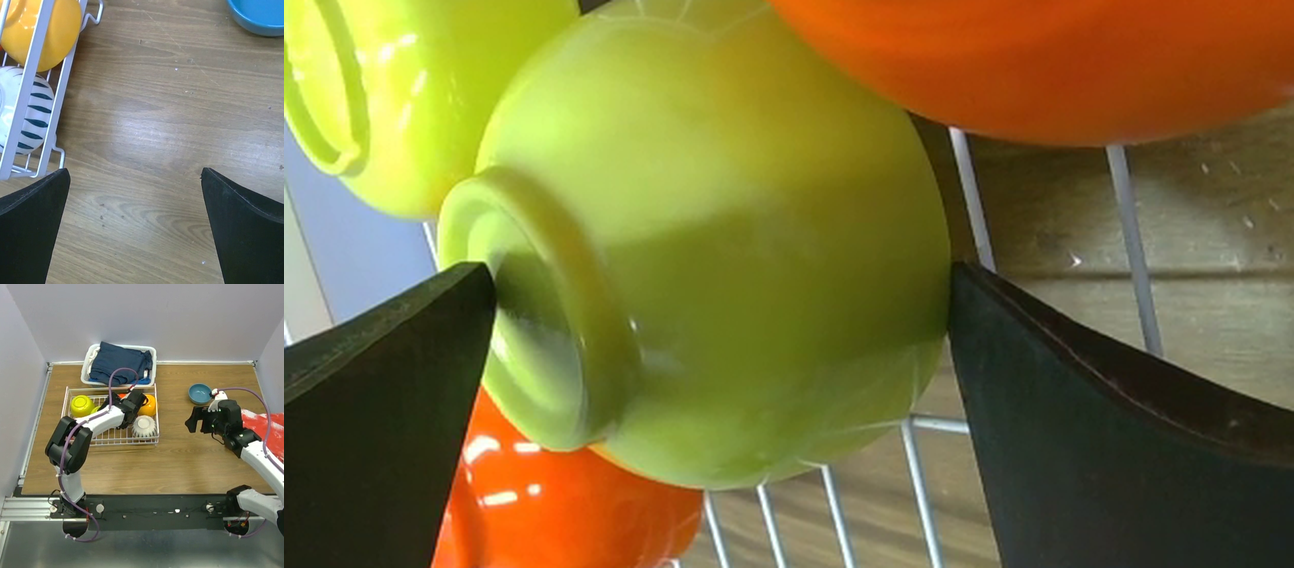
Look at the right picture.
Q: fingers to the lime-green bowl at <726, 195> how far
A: 2.7 cm
